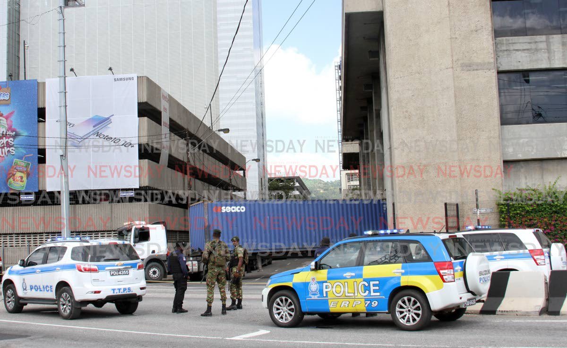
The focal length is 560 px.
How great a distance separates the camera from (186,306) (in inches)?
545

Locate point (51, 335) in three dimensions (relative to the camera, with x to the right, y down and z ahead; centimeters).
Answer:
(-408, 284, 977)

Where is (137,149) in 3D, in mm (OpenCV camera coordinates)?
(-9741, -1658, 37094)

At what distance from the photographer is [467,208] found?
2112cm

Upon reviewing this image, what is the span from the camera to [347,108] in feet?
131

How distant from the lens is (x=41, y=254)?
12.5 metres

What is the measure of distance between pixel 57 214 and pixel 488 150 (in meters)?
28.9

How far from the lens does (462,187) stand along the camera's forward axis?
838 inches

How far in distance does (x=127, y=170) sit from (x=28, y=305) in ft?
75.7

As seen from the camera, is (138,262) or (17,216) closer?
(138,262)

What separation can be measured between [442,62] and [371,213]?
7.36 m

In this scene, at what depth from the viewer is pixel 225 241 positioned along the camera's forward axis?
23578 mm

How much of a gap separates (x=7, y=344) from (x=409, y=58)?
57.9 ft

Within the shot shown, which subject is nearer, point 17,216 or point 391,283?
point 391,283

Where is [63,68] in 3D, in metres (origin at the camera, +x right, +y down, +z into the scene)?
(-9.24, -4.41, 23.28)

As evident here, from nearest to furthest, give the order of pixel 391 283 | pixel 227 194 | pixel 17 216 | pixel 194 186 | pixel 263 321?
pixel 391 283 → pixel 263 321 → pixel 17 216 → pixel 194 186 → pixel 227 194

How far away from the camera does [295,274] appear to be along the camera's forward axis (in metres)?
9.84

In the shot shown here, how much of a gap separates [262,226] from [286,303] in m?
14.2

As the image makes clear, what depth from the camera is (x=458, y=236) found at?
9453 millimetres

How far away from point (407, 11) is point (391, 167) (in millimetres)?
6221

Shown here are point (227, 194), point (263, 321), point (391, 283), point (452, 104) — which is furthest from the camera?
point (227, 194)

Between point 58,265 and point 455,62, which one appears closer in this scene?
point 58,265

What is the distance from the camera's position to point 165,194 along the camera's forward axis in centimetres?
4166
